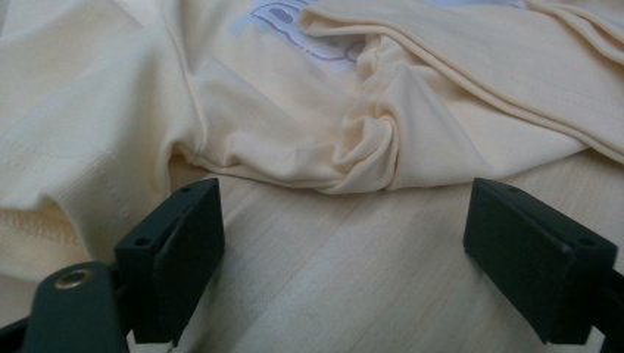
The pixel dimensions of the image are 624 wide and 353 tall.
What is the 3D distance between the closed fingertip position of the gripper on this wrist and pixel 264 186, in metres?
0.028

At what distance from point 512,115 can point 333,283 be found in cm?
9.4

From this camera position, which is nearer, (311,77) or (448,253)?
(448,253)

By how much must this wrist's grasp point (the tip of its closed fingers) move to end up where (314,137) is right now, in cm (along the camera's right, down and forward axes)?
(-0.9, -2.1, 0.4)

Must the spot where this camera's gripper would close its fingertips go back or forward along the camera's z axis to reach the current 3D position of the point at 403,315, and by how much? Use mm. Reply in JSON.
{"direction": "back", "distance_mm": 22}

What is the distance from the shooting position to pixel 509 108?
123 millimetres

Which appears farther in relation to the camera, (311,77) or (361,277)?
(311,77)

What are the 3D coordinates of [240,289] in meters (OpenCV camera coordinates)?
(-0.021, 0.034, 0.094)

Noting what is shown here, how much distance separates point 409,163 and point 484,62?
0.065 m

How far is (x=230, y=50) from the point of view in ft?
0.518

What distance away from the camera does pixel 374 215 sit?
0.109m

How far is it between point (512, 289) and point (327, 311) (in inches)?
1.85

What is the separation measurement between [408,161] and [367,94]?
28 mm

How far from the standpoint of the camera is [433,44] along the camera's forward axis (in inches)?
5.25

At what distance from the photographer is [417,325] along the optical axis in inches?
3.48

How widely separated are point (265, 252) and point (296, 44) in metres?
0.107

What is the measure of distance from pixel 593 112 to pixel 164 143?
0.155 metres

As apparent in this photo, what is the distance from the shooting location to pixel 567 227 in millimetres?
62

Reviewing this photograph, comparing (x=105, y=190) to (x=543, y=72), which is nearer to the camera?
(x=105, y=190)

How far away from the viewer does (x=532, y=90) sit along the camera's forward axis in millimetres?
124

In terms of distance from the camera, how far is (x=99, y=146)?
0.088 m

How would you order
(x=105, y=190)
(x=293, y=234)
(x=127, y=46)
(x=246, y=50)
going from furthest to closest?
1. (x=246, y=50)
2. (x=127, y=46)
3. (x=293, y=234)
4. (x=105, y=190)

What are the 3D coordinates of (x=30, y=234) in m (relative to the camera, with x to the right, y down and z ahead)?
(-0.081, 0.017, 0.091)

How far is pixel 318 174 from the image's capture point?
4.01 inches

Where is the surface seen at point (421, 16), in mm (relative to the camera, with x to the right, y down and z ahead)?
(53, -77, 152)

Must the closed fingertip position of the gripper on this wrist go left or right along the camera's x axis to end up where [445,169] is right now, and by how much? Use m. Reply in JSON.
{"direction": "right", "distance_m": 0.034}

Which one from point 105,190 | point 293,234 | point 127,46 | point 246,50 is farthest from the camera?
point 246,50
